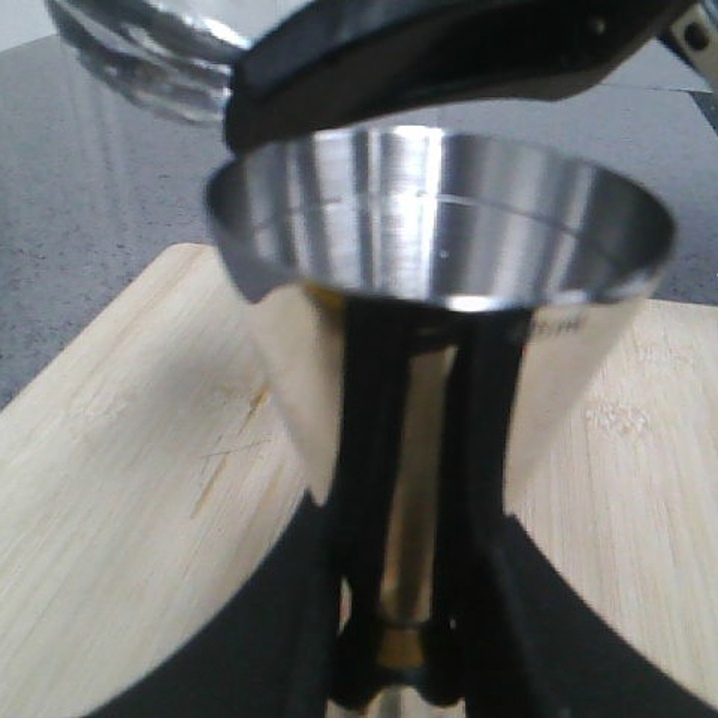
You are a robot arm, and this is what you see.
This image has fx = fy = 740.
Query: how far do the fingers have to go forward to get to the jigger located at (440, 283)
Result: roughly 2.6 centimeters
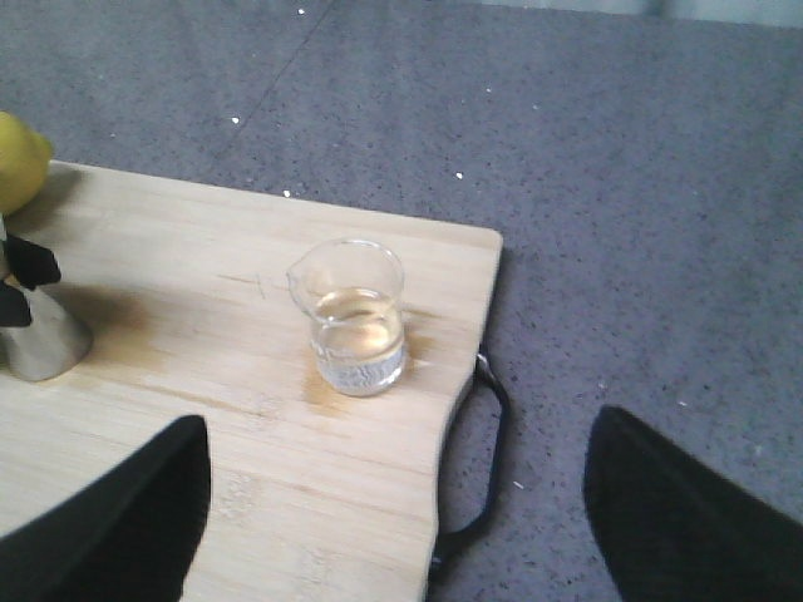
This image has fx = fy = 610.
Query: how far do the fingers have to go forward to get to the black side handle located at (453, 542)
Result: roughly 9.9 centimeters
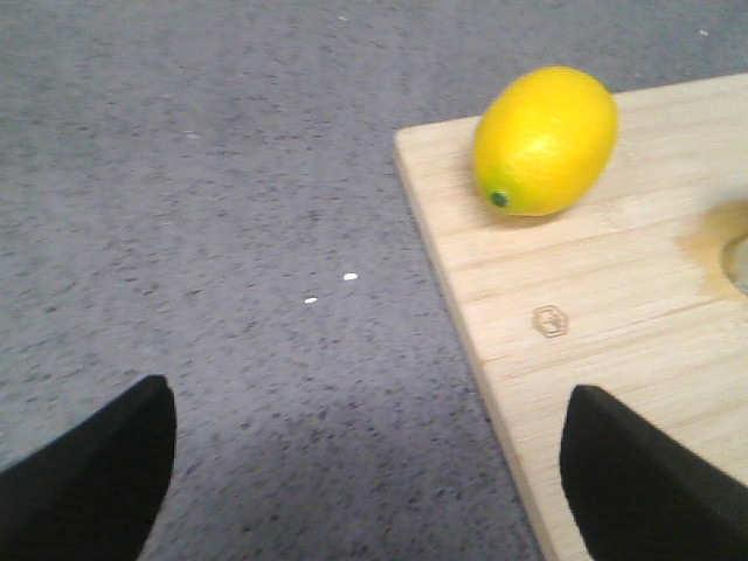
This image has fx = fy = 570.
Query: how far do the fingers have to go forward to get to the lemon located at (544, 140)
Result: roughly 16.5 centimeters
